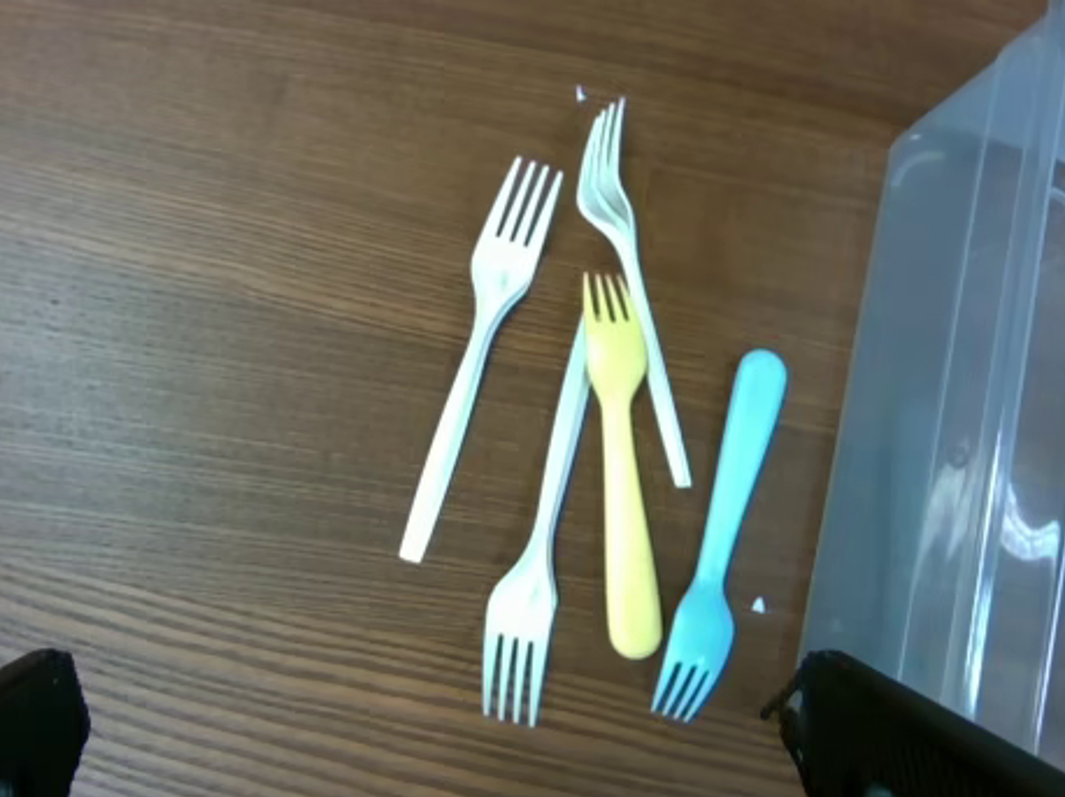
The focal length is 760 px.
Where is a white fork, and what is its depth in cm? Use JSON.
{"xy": [508, 247], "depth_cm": 31.8}
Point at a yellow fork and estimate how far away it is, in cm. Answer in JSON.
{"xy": [612, 326], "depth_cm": 31.5}
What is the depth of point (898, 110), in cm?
34.4
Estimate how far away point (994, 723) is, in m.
0.31
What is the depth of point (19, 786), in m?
0.08
